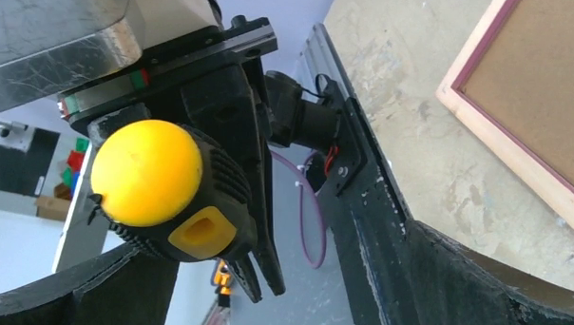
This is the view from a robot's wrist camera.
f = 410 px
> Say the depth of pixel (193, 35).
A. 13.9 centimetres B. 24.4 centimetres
A
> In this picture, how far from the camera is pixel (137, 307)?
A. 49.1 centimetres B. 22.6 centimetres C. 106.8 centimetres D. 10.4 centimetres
D
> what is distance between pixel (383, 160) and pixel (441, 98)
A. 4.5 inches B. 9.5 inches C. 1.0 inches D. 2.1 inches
A
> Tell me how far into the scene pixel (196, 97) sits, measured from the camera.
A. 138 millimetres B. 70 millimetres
A
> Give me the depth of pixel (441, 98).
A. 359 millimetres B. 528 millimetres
A
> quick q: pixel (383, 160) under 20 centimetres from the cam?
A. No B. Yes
A
